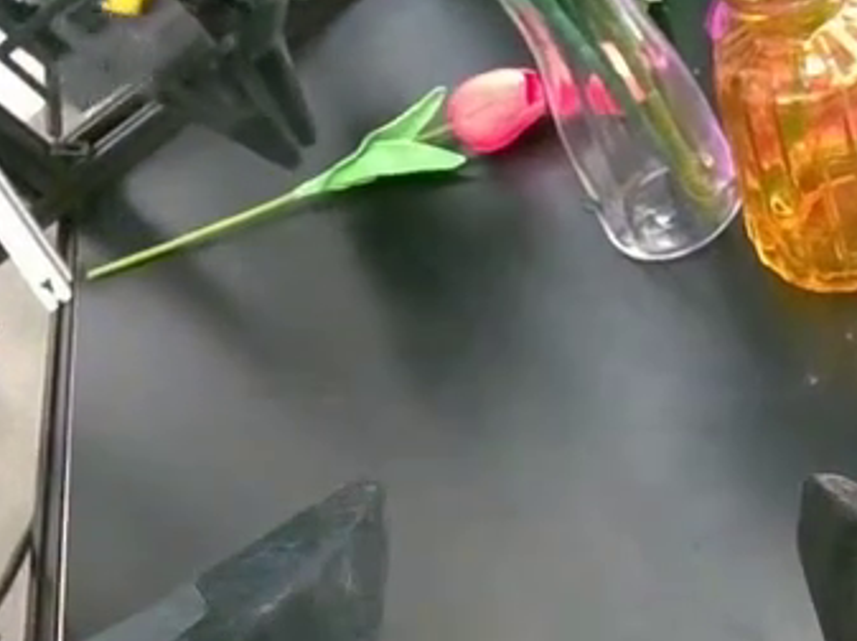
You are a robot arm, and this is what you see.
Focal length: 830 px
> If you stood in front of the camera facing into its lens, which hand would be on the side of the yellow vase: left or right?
left
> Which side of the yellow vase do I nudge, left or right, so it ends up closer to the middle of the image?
right
